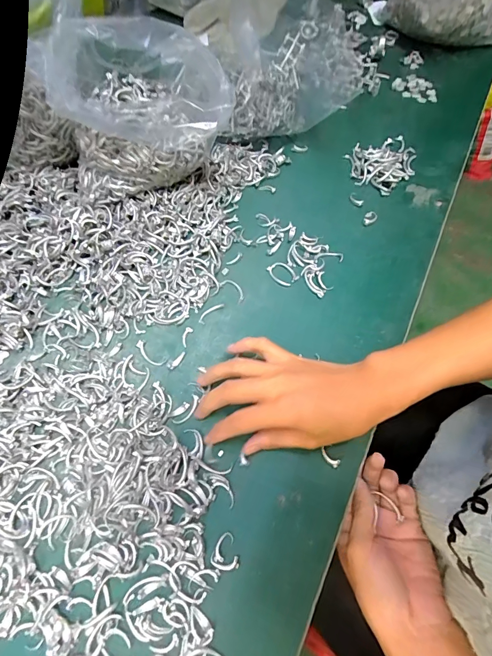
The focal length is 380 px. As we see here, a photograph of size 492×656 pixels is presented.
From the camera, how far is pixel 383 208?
0.434 metres

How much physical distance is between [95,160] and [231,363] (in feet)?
0.870

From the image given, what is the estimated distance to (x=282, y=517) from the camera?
0.286 metres

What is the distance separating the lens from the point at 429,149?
18.90 inches

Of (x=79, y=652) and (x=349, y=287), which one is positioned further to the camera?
(x=349, y=287)

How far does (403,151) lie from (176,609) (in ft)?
1.732

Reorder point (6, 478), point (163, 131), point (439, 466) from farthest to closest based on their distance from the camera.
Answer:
point (163, 131)
point (439, 466)
point (6, 478)

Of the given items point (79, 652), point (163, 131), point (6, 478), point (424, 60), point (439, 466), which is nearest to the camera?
point (79, 652)

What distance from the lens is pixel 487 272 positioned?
1244 mm

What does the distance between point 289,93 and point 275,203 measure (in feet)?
0.515

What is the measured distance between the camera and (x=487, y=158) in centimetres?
151.6

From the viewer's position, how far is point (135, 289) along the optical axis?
375mm

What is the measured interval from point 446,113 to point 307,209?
10.70 inches

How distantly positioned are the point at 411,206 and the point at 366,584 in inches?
15.02

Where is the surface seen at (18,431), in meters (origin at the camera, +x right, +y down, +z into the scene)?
(-0.186, 0.084, 0.308)

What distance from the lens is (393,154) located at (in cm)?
46.9

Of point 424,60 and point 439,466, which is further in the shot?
point 424,60

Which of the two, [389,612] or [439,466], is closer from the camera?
[389,612]

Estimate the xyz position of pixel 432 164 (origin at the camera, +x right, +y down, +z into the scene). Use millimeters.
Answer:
(231, -203, 468)

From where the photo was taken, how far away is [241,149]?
47.0 centimetres

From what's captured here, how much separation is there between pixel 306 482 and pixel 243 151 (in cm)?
38.5

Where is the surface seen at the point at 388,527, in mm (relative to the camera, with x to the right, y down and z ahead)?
(116, 163, 309)

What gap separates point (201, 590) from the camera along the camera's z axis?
26.3 centimetres
